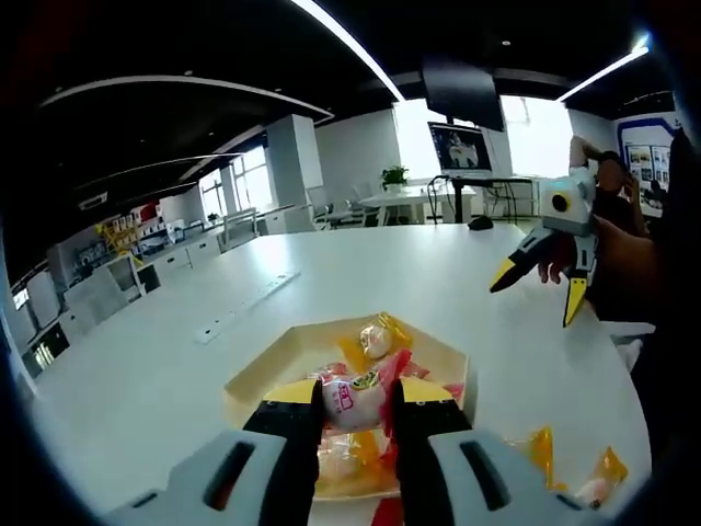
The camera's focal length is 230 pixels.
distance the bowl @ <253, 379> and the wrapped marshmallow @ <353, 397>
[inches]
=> about 6.2in
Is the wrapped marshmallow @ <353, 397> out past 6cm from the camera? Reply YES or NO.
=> YES
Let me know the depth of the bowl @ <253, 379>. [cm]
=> about 19.1cm
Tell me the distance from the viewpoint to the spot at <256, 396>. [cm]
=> about 18.5cm
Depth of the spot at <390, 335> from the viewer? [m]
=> about 0.218m
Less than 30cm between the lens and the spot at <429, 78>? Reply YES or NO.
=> NO
